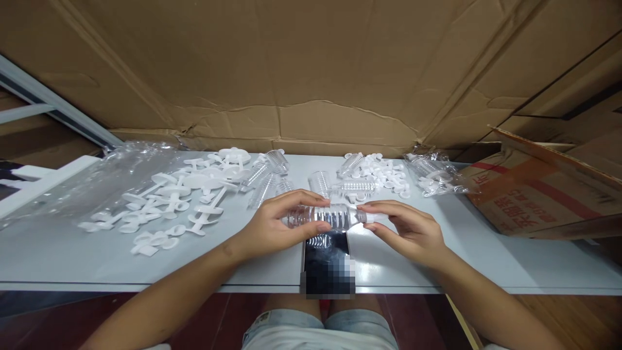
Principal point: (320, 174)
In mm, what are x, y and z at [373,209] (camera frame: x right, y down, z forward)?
(60, 53, 173)

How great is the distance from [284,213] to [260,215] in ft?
0.09

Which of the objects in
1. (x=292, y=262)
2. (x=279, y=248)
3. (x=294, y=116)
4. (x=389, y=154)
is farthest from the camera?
(x=389, y=154)

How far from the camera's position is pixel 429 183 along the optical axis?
0.38m

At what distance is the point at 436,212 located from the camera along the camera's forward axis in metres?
0.34

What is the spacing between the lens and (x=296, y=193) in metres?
0.17

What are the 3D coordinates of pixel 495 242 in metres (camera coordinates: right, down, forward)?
(0.333, 0.171, 0.292)

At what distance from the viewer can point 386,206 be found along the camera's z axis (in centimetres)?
17.0

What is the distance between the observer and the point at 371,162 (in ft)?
1.43

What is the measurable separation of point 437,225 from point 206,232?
0.37 metres

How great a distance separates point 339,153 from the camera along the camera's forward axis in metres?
0.47

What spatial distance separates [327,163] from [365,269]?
0.32m

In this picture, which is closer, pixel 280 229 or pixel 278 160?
pixel 280 229

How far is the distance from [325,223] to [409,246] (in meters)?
0.10

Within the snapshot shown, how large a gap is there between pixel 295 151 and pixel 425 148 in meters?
0.38

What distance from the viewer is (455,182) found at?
0.39m

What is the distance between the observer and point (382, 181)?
0.38m

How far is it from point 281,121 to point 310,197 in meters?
0.33

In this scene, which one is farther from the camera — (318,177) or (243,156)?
(243,156)

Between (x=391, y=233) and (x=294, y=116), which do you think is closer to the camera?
(x=391, y=233)

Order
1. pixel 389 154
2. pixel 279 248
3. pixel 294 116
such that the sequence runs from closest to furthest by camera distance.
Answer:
pixel 279 248
pixel 294 116
pixel 389 154

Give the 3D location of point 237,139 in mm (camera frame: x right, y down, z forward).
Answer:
(-239, -132, 444)

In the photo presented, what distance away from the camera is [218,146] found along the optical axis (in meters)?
0.46
